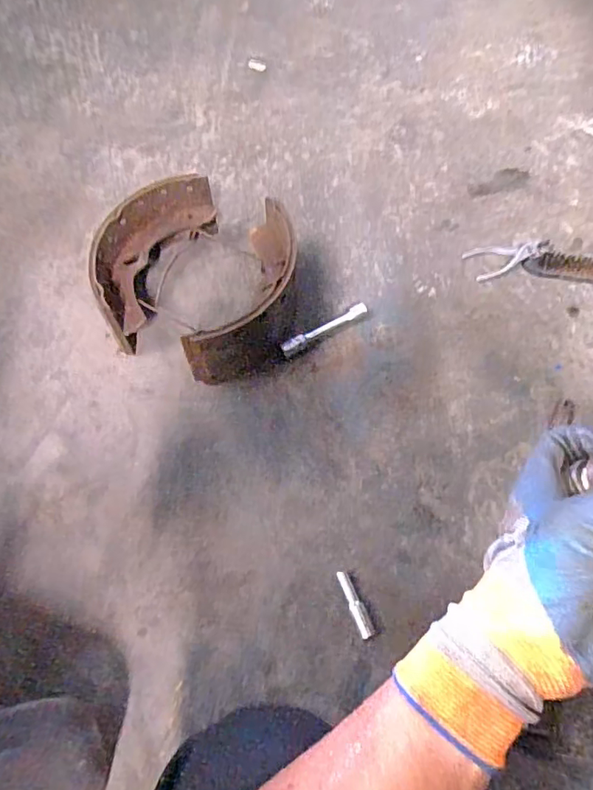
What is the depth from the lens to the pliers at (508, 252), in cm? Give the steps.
Opposite edges: (462, 259), (547, 242)
Real size parallel to the image plane ≈ 14.3 cm
Apparent size = √((547 − 462)² + (259 − 242)²) = 87 px
Focal length ≈ 530 px
Depth = focal length × real size / apparent size = 530 × 14.3 / 87 = 87.1 cm
